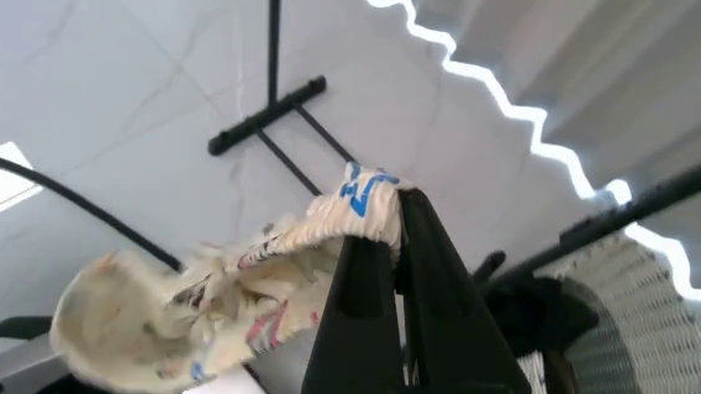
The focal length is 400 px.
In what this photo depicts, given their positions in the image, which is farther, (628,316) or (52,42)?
(52,42)

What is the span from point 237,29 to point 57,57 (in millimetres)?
506

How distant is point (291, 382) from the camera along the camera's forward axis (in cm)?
87.3

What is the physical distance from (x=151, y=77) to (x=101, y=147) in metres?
0.256

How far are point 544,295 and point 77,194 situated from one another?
1.015 m

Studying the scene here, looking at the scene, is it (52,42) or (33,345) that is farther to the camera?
(52,42)

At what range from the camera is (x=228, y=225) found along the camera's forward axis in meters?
1.002

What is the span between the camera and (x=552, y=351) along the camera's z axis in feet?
1.632

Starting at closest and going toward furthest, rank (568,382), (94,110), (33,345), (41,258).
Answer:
(568,382), (33,345), (41,258), (94,110)

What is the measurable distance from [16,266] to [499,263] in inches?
45.49

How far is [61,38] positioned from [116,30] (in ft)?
0.479

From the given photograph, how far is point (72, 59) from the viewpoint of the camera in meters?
1.110

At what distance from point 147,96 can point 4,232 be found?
1.558ft

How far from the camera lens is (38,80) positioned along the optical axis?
1064 millimetres

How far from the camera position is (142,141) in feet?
3.453

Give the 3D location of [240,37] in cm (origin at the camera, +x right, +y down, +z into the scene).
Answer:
(-34.6, -49.9, 125.4)

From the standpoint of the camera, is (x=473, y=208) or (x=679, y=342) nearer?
(x=679, y=342)

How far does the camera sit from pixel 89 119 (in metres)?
1.047

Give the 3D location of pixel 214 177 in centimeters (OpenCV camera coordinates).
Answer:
(-35.9, -5.2, 105.0)

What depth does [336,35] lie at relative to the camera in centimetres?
131.8

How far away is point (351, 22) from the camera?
1.327 meters

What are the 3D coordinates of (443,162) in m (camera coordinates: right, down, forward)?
(0.280, -0.104, 1.199)

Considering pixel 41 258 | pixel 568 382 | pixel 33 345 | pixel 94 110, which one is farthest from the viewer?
pixel 94 110
